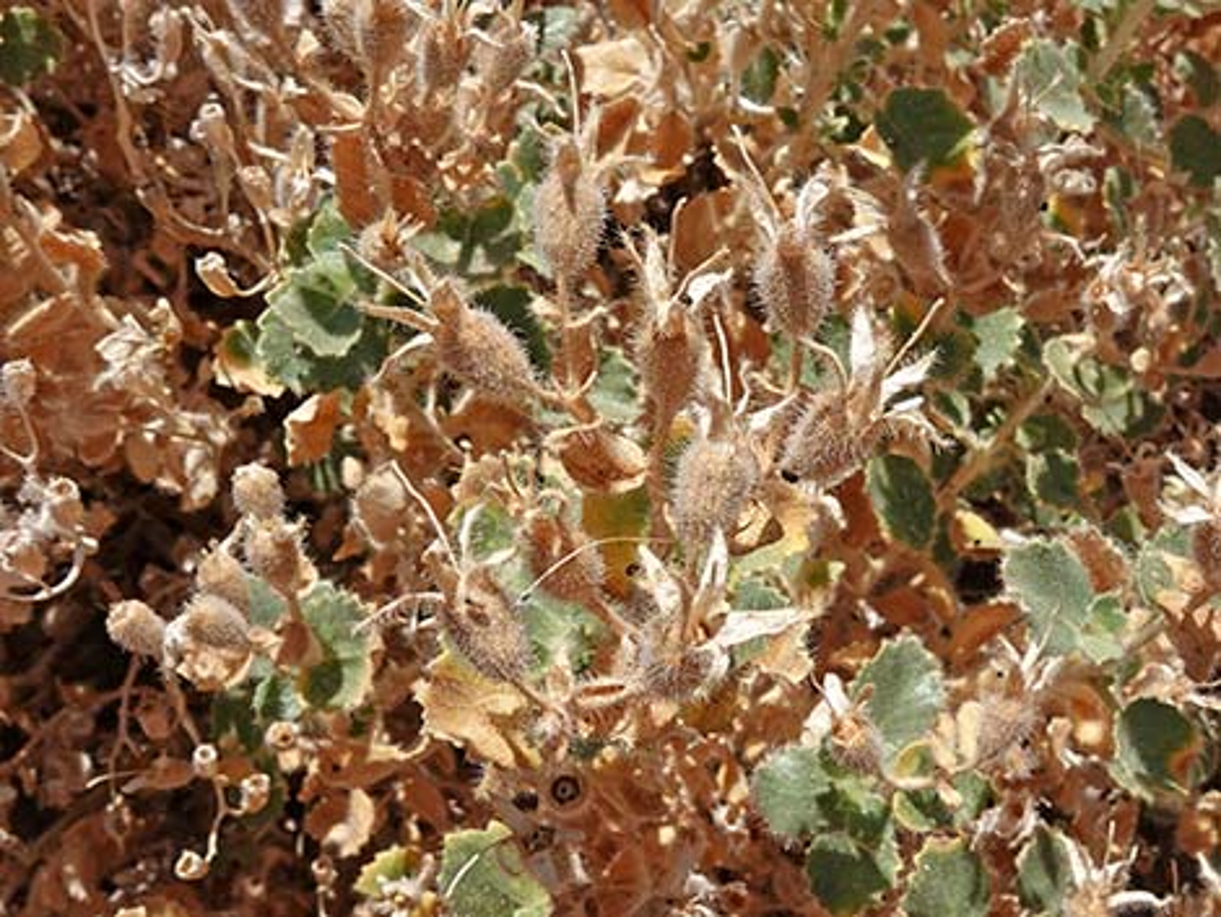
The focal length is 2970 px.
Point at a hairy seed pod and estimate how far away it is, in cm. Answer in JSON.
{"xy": [570, 214], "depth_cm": 37.3}
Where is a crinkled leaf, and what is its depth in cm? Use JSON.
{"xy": [902, 692], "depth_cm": 40.1}
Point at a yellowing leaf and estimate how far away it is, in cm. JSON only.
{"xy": [471, 710], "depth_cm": 37.9}
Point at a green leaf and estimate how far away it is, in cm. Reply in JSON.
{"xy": [336, 648], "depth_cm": 42.5}
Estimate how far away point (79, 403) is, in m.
0.468
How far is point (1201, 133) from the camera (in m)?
0.479
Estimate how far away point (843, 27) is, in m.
0.455
